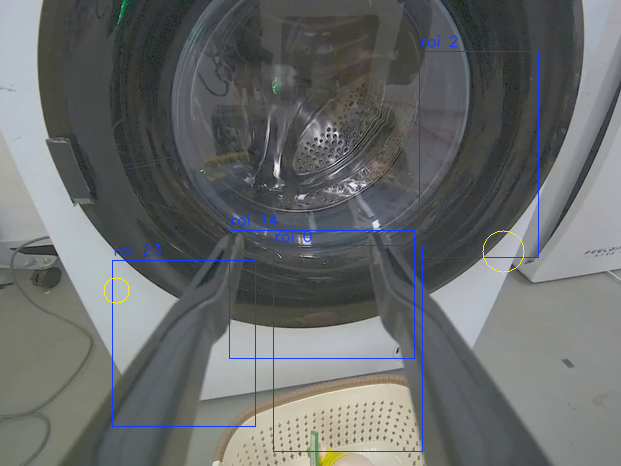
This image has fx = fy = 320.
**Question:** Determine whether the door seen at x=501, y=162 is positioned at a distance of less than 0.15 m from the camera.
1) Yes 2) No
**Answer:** 2) No

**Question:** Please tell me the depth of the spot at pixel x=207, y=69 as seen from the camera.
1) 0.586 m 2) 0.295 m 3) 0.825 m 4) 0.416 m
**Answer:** 2) 0.295 m

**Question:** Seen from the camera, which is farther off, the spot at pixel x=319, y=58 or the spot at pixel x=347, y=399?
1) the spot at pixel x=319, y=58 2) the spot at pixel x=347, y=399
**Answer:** 2) the spot at pixel x=347, y=399

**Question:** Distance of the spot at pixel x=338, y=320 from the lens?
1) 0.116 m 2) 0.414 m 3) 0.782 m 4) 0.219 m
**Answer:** 2) 0.414 m

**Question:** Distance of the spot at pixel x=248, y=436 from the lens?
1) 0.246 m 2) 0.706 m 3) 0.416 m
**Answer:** 3) 0.416 m

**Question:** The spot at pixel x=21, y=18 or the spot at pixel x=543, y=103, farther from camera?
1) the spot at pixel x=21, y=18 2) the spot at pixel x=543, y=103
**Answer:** 2) the spot at pixel x=543, y=103

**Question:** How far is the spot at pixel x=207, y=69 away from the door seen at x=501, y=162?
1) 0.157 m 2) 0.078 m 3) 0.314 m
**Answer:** 3) 0.314 m

